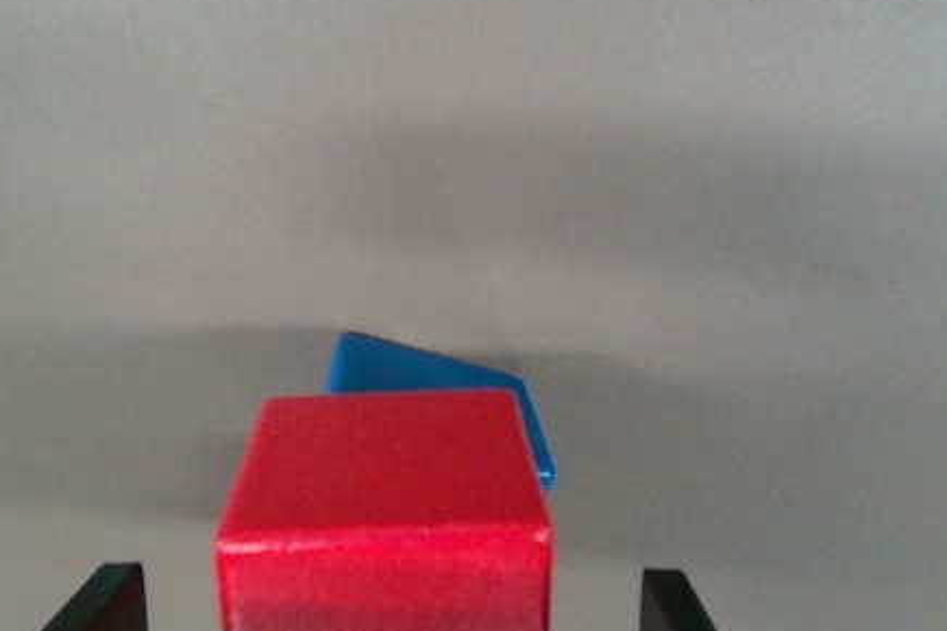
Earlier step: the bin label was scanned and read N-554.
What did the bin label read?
The bin label read N-554.
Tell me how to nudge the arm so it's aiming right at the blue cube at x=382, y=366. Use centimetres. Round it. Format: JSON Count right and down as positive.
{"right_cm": -1, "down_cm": -3}
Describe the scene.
A glossy red block sits at the bottom of the view, partly hiding a blue block behind it. Two dark gripper fingertips show at the bottom edge, one on each side of the red block. The surface around them is plain grey with soft shadows.
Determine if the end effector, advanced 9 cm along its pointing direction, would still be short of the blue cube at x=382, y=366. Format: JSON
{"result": false}
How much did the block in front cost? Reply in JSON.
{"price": null, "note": "can't tell from the photo"}
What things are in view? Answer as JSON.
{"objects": ["red block", "blue block", "two dark gripper fingertips", "plain grey surface"]}
